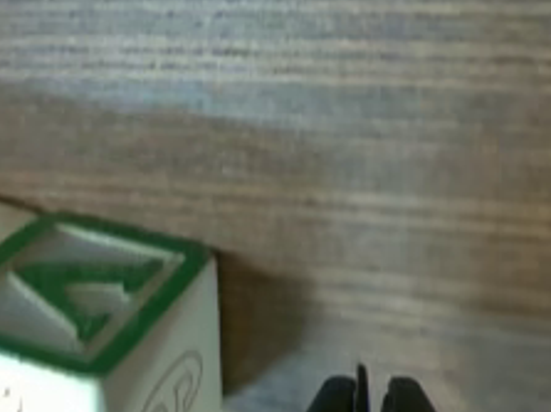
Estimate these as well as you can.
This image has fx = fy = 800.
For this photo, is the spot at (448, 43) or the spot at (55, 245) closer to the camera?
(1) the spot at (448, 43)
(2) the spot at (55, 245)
1
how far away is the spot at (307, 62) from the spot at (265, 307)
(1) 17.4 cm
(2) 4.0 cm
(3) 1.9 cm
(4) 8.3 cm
2
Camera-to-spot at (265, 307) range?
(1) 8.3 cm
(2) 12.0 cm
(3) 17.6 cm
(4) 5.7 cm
2
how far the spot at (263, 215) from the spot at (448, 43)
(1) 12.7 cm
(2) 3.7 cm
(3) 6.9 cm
2
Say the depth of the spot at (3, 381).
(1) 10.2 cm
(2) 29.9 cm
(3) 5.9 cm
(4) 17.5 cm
1
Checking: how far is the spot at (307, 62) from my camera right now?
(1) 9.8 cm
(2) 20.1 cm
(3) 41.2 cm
1
